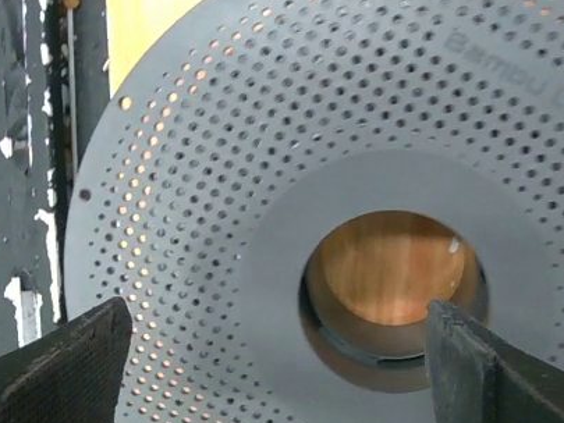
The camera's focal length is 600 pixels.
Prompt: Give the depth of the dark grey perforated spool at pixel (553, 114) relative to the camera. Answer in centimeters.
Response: 15.3 cm

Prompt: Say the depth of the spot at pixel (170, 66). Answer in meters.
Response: 0.169 m

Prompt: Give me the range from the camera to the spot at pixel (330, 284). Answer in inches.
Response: 9.4 in

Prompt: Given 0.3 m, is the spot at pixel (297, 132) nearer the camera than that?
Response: Yes

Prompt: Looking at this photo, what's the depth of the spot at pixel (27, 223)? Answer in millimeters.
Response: 261 mm

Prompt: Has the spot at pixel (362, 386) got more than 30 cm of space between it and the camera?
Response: No

